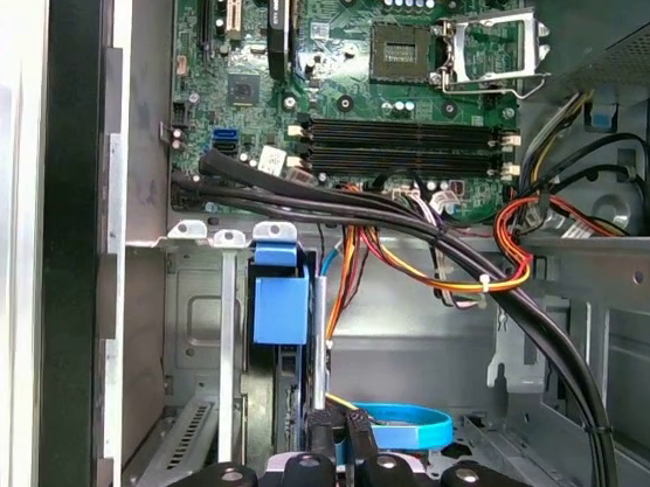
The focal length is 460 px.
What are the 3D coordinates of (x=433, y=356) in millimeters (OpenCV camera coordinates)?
(81, 86, 350)

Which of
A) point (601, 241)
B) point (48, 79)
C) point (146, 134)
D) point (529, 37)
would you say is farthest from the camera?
point (529, 37)

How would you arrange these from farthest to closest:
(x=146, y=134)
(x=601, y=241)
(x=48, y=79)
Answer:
(x=146, y=134)
(x=601, y=241)
(x=48, y=79)

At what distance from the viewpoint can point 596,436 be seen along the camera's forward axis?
0.707 feet

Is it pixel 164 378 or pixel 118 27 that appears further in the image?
pixel 164 378

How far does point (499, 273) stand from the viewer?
257 mm

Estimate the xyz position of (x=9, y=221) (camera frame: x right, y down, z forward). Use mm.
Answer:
(-228, -16, 325)

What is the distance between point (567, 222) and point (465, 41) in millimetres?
145

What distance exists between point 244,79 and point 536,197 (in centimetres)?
21.0

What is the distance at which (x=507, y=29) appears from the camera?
0.331 meters

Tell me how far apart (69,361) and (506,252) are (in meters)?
0.243

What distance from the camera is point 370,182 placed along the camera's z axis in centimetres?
31.2

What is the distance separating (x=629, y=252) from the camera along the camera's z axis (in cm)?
22.5

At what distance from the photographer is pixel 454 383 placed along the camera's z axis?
0.351 m

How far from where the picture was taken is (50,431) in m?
0.160

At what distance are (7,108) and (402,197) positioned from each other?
0.289m

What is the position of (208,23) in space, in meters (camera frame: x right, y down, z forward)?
(-0.080, -0.152, 0.316)

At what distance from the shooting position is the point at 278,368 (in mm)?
188

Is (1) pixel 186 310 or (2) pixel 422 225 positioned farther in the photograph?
(1) pixel 186 310

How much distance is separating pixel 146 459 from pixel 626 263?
0.268 meters

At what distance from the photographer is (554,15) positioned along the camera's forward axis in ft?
0.996

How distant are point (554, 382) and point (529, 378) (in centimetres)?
6.2
